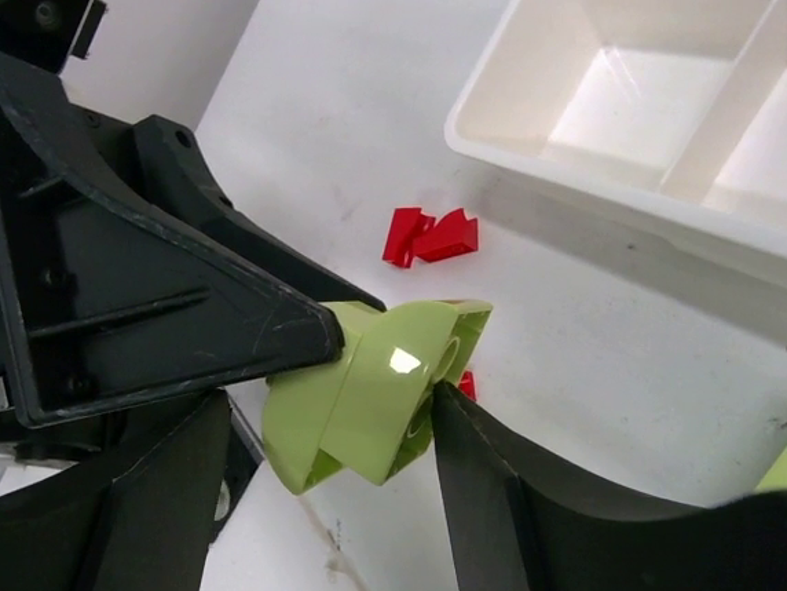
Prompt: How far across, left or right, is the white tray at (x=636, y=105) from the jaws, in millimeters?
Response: Right 134 millimeters

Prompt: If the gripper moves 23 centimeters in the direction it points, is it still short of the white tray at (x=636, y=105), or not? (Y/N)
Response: N

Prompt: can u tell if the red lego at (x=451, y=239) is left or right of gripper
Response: Right

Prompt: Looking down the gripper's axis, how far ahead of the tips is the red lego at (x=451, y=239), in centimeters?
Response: About 13 centimeters

